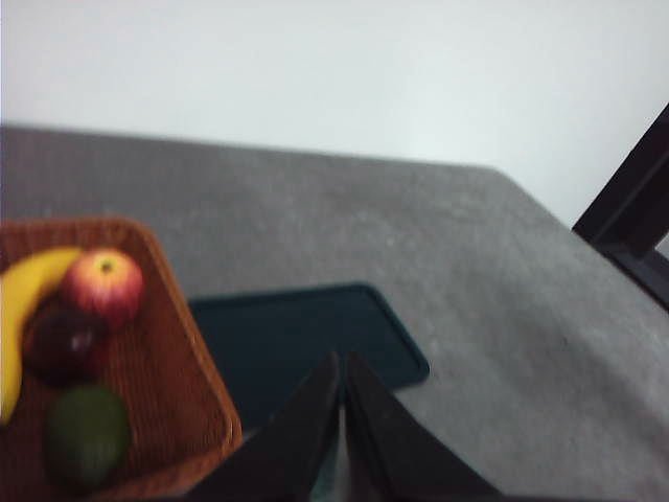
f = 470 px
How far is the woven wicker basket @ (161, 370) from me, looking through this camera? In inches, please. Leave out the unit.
16.6
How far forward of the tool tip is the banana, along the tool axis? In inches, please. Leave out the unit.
10.8
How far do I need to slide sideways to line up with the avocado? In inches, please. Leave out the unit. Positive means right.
-6.9
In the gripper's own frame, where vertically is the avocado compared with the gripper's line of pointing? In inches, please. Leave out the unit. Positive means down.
+6.3
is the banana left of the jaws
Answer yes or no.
Yes
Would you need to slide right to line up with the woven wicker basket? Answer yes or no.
No
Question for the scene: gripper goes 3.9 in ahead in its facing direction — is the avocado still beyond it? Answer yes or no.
Yes
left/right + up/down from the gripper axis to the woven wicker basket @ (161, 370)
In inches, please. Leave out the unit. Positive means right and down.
-6.4, +6.9
